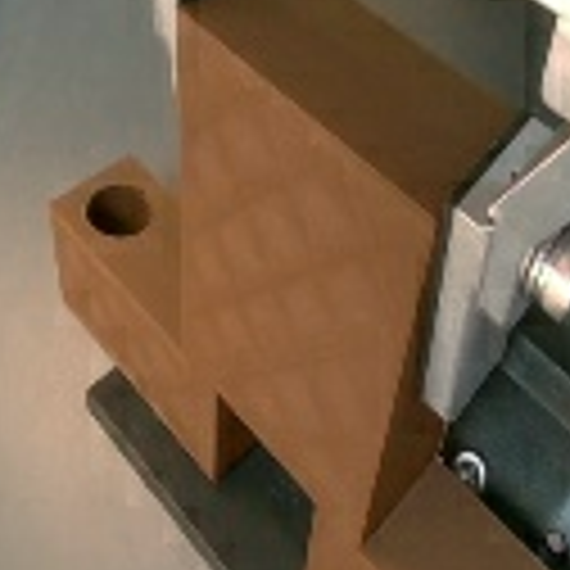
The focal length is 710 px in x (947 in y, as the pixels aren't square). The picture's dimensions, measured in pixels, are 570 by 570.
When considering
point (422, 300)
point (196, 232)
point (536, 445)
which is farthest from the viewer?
point (536, 445)

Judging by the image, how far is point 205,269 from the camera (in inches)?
6.20

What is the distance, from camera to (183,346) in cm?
17.9

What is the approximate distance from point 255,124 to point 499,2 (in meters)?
0.107

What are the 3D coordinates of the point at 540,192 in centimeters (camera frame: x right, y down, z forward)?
(3.6, -1.0, 10.1)

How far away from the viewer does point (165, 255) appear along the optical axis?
7.92 inches

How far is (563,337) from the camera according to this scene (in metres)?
0.189

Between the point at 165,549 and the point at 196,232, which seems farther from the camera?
the point at 165,549

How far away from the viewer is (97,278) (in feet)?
0.655

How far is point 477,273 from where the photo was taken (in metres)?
0.109

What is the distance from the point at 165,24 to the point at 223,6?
0.040 ft

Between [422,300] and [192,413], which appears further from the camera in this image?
[192,413]

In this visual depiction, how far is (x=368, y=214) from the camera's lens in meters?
0.117

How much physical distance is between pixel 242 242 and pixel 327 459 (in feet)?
0.127

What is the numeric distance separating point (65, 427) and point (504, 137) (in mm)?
194

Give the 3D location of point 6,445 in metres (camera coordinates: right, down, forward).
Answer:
(-0.110, 0.048, 0.276)

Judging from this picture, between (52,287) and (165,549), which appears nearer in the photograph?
(165,549)

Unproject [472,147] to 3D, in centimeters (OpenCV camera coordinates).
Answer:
(3.1, -1.7, 11.9)

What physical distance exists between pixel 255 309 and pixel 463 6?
4.12 inches

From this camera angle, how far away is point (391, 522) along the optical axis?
0.158 metres

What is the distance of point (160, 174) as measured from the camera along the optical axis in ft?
0.831

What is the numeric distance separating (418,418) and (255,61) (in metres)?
0.062

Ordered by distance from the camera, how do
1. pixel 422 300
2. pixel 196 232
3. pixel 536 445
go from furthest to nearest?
pixel 536 445
pixel 196 232
pixel 422 300
